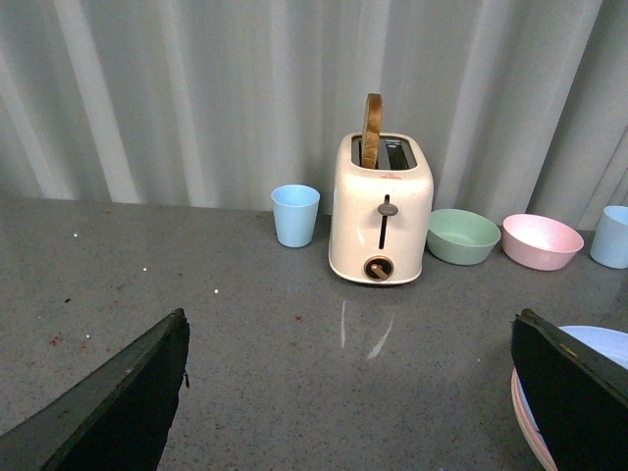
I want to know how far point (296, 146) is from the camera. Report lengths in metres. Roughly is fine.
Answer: 0.69
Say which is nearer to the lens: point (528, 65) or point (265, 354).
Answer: point (265, 354)
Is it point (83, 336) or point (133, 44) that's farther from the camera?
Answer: point (133, 44)
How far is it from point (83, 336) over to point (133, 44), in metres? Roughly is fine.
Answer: 0.47
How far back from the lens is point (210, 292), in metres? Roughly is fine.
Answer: 0.55
